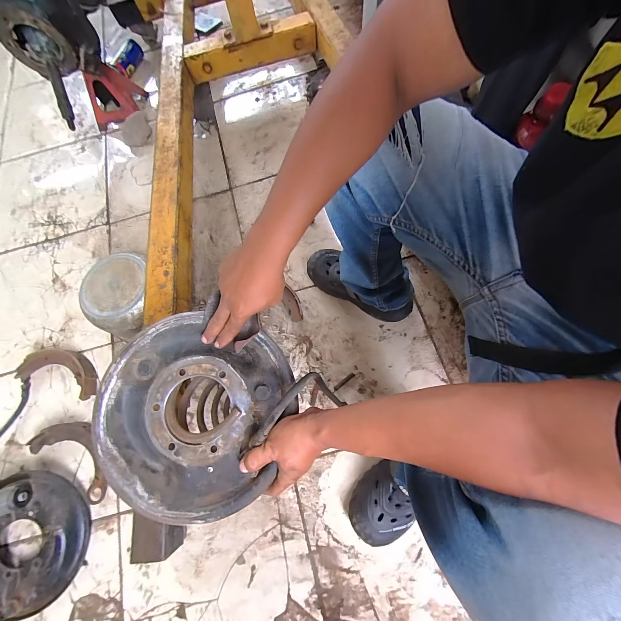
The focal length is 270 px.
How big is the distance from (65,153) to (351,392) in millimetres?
1231

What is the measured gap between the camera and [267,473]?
360 mm

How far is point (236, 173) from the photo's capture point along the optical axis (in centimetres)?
89.1

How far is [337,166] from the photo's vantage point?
0.925ft

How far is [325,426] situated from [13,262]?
108.0 centimetres

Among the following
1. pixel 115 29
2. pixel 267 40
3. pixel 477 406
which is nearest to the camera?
pixel 477 406

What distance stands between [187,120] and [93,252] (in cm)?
47.8

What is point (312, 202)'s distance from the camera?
296 millimetres

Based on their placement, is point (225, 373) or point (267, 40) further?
point (267, 40)

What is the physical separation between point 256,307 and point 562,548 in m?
0.326

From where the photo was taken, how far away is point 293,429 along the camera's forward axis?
0.340 metres

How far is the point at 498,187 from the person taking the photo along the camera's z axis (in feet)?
1.083

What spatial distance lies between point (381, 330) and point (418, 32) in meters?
0.557

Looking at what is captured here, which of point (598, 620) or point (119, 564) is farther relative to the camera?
point (119, 564)

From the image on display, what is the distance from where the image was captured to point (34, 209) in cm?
88.0

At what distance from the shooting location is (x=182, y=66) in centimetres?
78.1

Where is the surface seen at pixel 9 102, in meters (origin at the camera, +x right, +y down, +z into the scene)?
(-1.114, -0.772, 1.016)

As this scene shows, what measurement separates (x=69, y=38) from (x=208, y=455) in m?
0.993

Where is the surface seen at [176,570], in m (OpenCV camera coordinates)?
(-0.279, 0.543, 0.572)

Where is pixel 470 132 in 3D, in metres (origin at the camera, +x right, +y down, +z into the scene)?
(0.195, -0.218, 0.335)

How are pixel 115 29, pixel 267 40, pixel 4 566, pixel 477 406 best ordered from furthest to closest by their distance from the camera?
pixel 115 29, pixel 267 40, pixel 4 566, pixel 477 406

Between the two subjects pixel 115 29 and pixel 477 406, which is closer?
pixel 477 406

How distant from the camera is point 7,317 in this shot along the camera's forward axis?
0.776m
